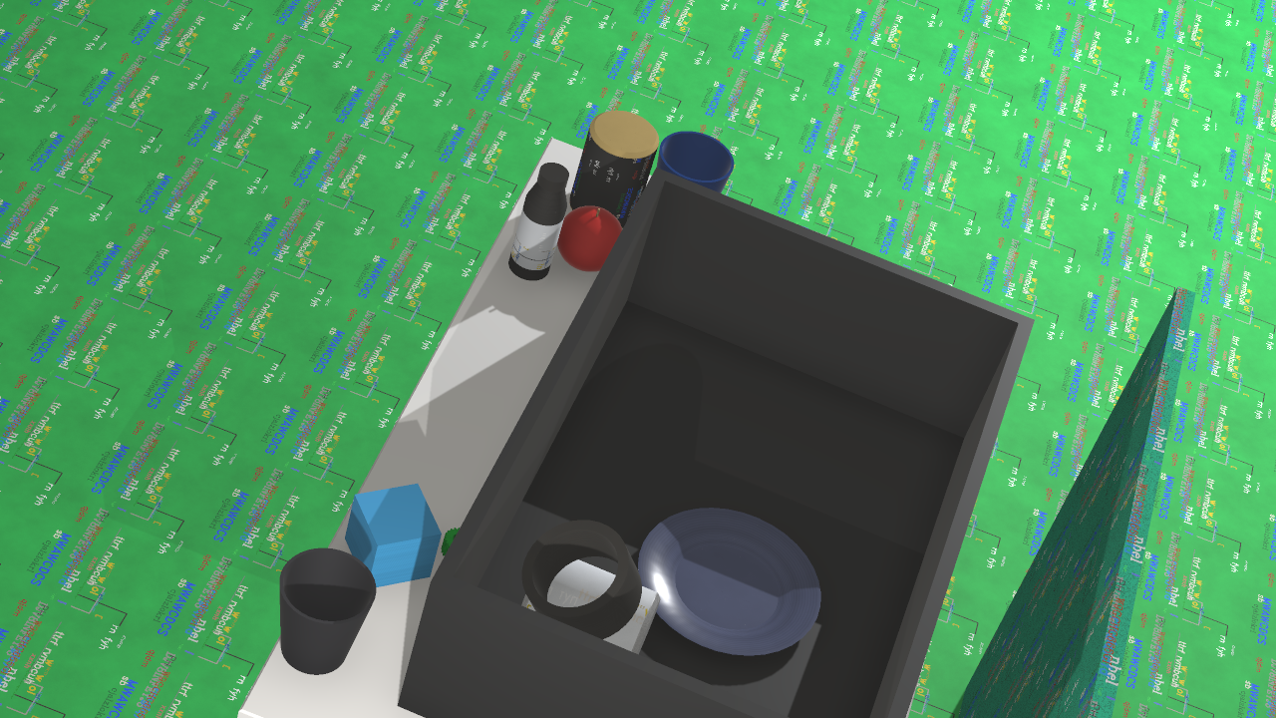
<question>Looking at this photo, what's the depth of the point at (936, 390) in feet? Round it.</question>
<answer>8 feet</answer>
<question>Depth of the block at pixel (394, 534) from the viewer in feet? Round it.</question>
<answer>7 feet</answer>
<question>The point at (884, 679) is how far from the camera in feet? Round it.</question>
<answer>7 feet</answer>
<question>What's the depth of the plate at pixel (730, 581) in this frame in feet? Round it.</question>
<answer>8 feet</answer>
